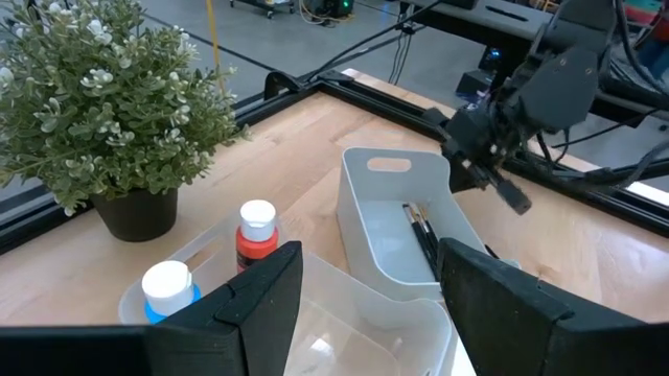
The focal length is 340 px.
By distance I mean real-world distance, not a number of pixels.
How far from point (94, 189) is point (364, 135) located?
1.508 feet

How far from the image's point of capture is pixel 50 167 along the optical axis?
8.31 inches

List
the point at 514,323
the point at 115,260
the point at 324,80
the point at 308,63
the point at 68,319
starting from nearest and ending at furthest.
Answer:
the point at 514,323 → the point at 68,319 → the point at 115,260 → the point at 324,80 → the point at 308,63

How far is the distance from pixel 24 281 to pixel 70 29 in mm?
221

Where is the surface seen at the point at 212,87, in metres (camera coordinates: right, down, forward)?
(-0.108, -0.090, 0.292)

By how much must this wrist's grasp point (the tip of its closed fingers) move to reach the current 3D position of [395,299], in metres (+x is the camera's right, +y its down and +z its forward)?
(0.038, 0.070, 0.170)

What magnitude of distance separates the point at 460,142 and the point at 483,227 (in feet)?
0.49

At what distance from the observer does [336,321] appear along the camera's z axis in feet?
1.04

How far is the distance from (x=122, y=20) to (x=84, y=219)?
0.22 meters

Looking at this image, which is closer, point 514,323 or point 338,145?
point 514,323

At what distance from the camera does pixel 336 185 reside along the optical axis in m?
0.48

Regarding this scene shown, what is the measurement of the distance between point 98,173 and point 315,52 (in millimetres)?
3595

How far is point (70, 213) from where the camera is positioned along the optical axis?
212mm

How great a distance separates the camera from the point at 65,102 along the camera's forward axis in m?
0.20

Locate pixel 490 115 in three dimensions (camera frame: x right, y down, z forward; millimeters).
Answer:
(175, -87, 384)

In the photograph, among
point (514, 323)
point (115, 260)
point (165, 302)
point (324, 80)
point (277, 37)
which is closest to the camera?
point (514, 323)

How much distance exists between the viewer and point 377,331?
0.30 metres

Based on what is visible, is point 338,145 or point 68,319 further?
point 338,145

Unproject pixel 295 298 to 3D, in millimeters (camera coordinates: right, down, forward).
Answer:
(-12, 30, 94)

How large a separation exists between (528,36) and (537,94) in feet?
2.82

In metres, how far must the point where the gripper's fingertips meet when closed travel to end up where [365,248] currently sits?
0.20

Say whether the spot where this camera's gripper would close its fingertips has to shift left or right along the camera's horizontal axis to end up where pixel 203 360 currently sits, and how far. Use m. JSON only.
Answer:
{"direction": "left", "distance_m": 0.028}

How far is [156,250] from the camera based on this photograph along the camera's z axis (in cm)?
33.7

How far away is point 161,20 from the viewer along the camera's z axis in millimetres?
3339

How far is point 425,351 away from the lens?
0.862 feet

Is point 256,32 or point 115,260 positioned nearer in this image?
point 115,260

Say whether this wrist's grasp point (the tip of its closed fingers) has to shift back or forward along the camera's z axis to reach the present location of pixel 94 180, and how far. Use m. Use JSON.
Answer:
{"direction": "forward", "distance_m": 0.106}
